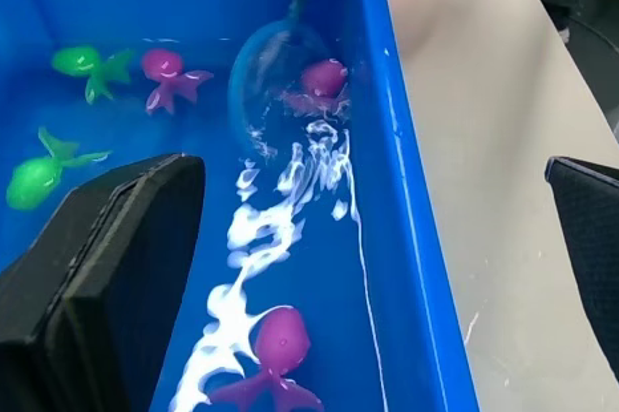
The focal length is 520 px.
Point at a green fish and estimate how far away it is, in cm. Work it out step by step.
Position in the image: (80, 60)
Opposite edges: (60, 72), (129, 78)
Size in the image = √((129 - 60)² + (78 - 72)²) = 69 px
True size ≈ 3.3 cm
Depth = focal length · true size / size in the image = 520 · 3.3 / 69 = 24.9 cm
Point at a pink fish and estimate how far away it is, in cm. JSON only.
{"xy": [280, 348], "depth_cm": 16.2}
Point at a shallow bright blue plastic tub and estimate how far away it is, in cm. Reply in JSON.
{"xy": [387, 370], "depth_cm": 16.5}
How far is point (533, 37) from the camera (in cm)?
31.6
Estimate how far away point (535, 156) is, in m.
0.259
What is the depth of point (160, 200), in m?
0.073
